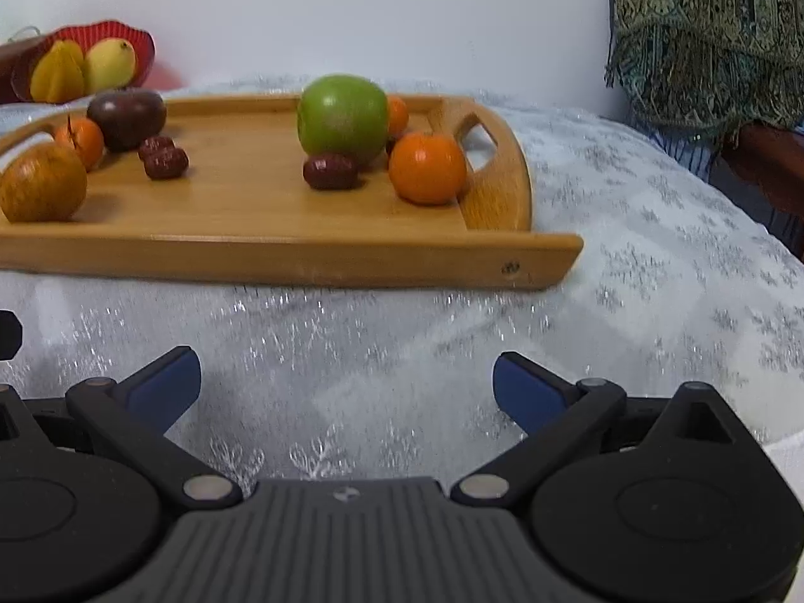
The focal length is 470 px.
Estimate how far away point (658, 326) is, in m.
0.177
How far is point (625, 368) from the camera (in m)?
0.159
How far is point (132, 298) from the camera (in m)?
0.196
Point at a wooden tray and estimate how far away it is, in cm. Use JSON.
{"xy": [249, 192], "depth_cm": 26.6}
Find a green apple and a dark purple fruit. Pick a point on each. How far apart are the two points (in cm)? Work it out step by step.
Green apple: pixel (341, 112), depth ≈ 25.9 cm
Dark purple fruit: pixel (327, 172), depth ≈ 25.7 cm
Offset in the image plane ≈ 3.5 cm
Depth offset = 25.9 - 25.7 = 0.2 cm
Distance = sqrt(offset in the image plane^2 + depth offset^2) = sqrt(3.5^2 + 0.2^2) = 3.5 cm
